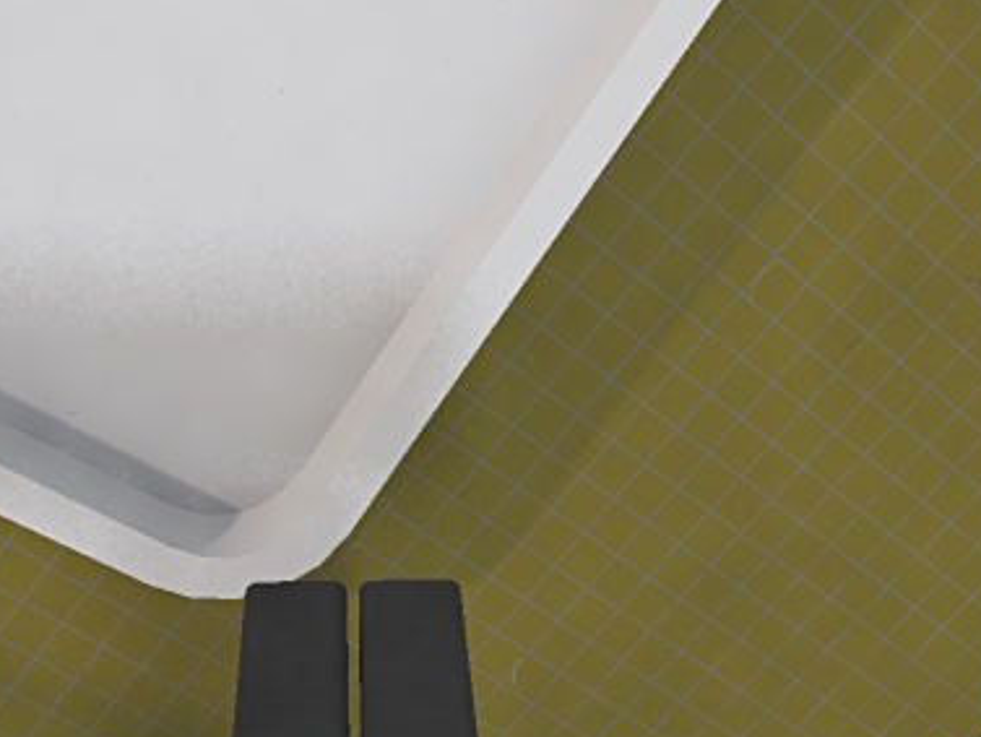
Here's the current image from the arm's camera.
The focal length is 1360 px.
What's the z-distance of the tray at pixel <136, 105> from the camera? Tell me briefly.
Around 8.3 inches.
Determine if the end effector, advanced 7.5 inches along its pointing direction, would still be short of the point at <191, 576>. Yes or no?
no
Relative to the hand, does the tray at pixel <136, 105> fall on the left or right? Tell me briefly.
Left!
